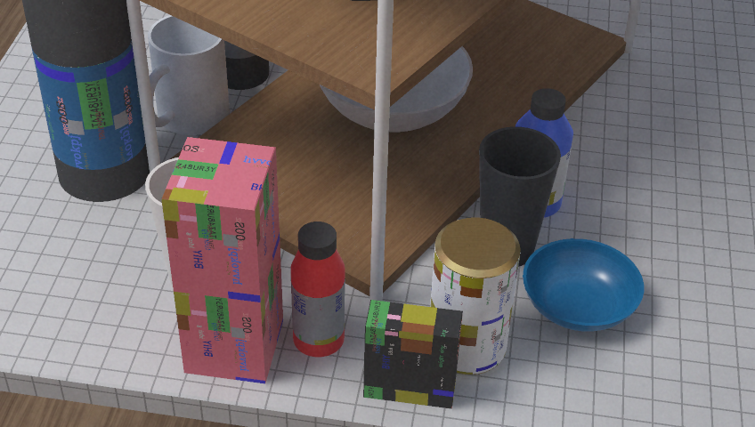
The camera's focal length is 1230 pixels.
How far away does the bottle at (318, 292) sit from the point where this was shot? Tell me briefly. Estimated at 96.9 centimeters.
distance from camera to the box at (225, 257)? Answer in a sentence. It's 90.5 centimeters away.
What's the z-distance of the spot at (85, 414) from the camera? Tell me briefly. Roughly 176.7 centimeters.
